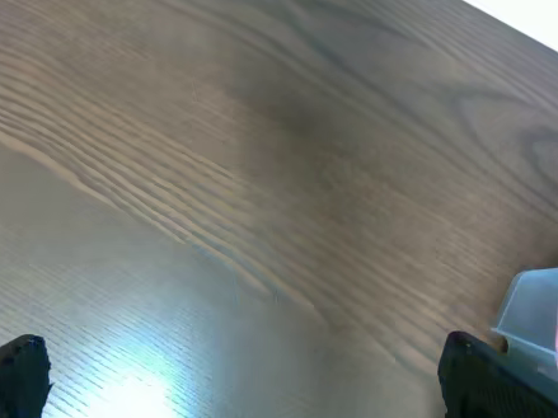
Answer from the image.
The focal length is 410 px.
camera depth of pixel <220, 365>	36 cm.
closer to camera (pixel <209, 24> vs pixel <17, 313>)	Pixel <17, 313>.
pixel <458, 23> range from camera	44 cm.
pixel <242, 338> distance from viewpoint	37 cm.
